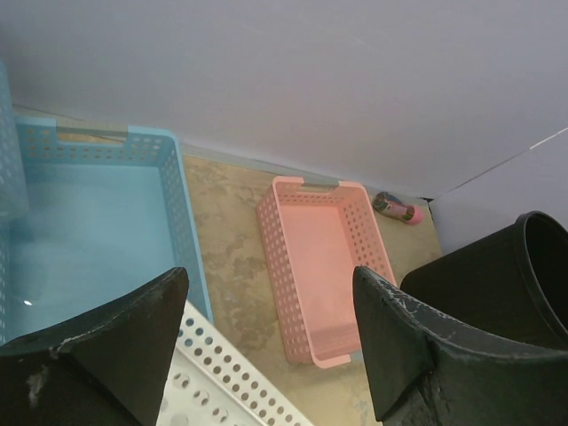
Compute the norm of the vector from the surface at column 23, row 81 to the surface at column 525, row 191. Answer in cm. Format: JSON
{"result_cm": 93.3}
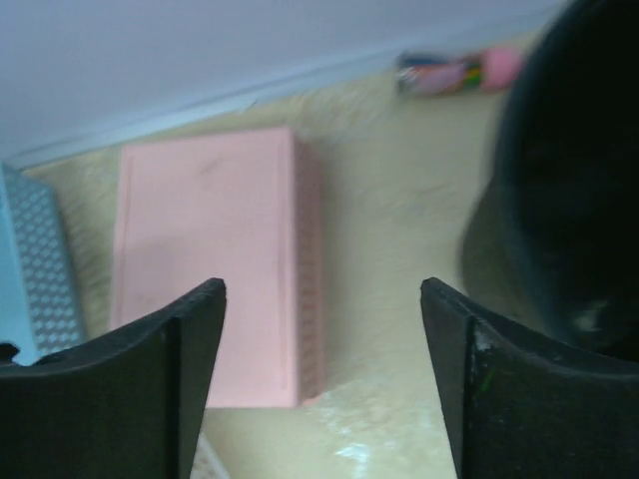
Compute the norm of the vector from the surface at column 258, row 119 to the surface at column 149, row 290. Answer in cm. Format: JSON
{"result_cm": 24.5}
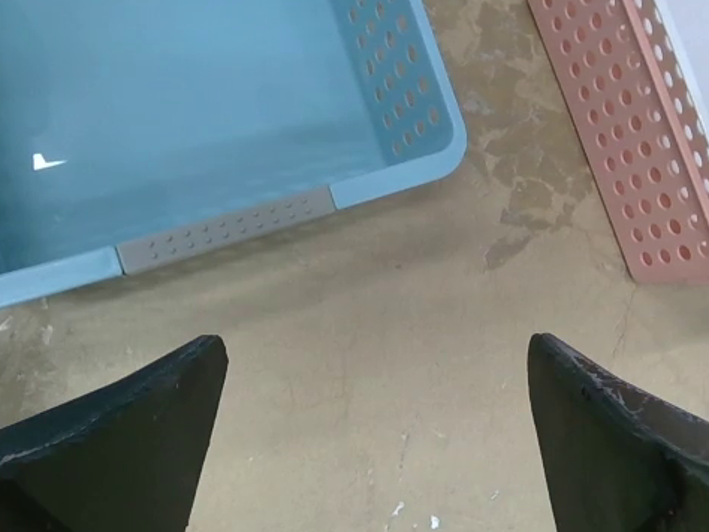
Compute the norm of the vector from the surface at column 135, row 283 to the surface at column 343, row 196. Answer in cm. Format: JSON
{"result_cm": 12.2}
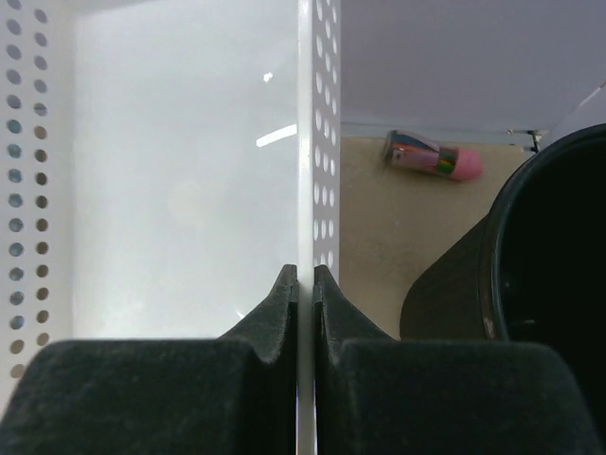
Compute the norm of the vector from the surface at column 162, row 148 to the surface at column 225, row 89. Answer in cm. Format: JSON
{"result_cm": 5.7}
